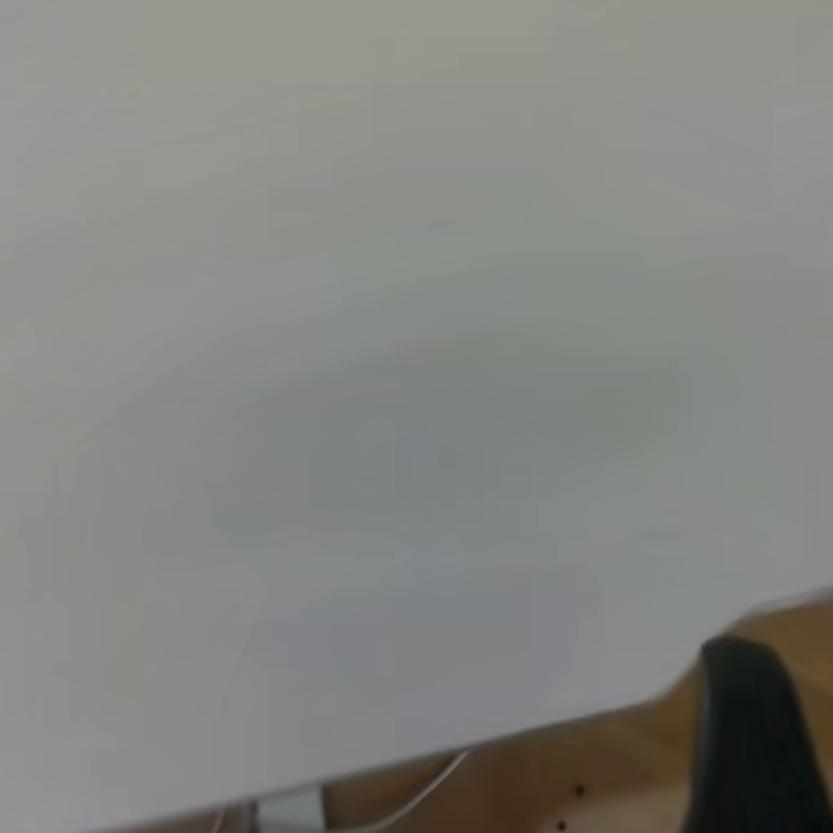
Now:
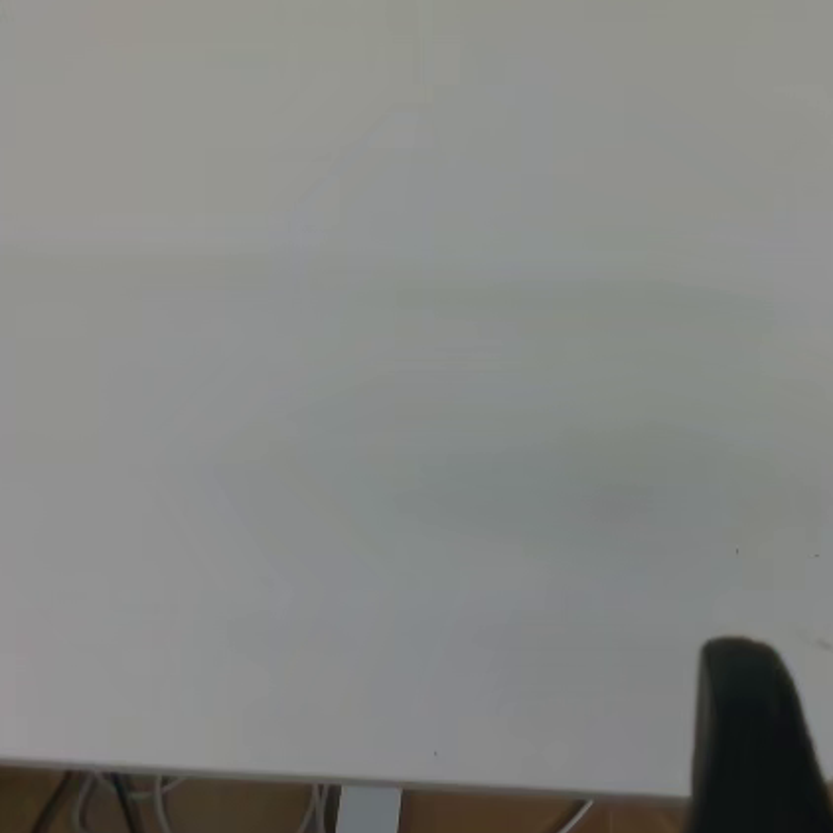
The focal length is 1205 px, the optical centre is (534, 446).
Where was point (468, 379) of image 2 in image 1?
[239, 365]
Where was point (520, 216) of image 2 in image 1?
[242, 175]
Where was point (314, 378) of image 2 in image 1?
[73, 408]
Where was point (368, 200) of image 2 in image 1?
[73, 199]
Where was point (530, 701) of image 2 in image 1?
[396, 675]
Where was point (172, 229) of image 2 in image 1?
out of view
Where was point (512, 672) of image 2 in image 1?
[370, 651]
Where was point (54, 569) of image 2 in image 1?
out of view
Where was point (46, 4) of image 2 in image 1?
out of view
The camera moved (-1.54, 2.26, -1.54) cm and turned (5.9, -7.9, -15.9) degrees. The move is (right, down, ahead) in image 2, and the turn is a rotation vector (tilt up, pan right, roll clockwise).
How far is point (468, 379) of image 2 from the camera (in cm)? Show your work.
Match in image 1: (239, 365)
Lens distortion: small
Without the rotation = (239, 365) rotated by (-5.9, 7.9, 15.9) degrees = (425, 435)
Disparity in y = 435 - 379 = 56 px
Pixels from centre = 435 - 446 = -11 px
Depth = (focal length * move down - pixels from centre * move ahead) / disparity = (1205 * 2.26 - (-11) * (-1.54)) / 56 = (2723.3 - 16.94) / 56 = 2706.36 / 56 = 48.3 cm
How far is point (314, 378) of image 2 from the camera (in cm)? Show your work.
Match in image 1: (73, 408)
Lens distortion: small
Without the rotation = (73, 408) rotated by (-5.9, 7.9, 15.9) degrees = (264, 433)
Disparity in y = 433 - 378 = 55 px
Pixels from centre = 433 - 446 = -13 px
Depth = (focal length * move down - pixels from centre * move ahead) / disparity = (1205 * 2.26 - (-13) * (-1.54)) / 55 = (2723.3 - 20.02) / 55 = 2703.28 / 55 = 49.2 cm
